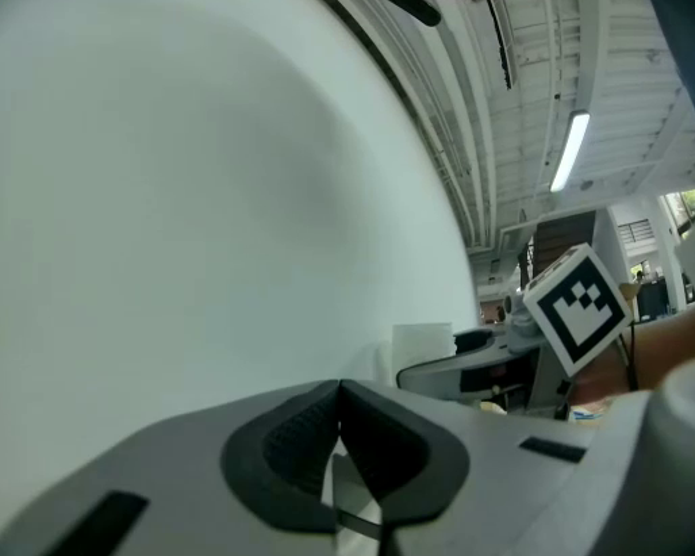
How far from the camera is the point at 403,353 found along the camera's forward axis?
175 mm

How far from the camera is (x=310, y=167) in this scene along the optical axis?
0.183m

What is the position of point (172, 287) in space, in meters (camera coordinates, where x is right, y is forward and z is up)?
(-0.083, 0.078, -0.004)

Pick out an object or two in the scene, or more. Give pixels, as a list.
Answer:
- bare industrial ceiling (606, 60)
- strip light (572, 152)

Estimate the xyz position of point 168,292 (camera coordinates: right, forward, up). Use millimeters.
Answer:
(-84, 76, -7)

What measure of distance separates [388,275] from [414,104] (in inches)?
51.05

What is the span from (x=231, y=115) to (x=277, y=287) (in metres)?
0.137

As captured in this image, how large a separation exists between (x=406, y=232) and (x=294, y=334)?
0.329 meters

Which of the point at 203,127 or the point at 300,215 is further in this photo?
the point at 300,215

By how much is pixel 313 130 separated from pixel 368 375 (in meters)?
0.272

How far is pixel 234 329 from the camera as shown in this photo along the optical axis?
0.327 feet

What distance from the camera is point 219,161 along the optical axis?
10.7 centimetres

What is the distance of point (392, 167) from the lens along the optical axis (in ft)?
1.413

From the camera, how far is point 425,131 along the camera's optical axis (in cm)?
130.7

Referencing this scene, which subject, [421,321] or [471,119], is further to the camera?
[471,119]

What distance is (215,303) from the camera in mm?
94

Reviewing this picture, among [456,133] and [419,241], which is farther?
[456,133]

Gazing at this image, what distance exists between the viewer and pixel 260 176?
0.435 feet
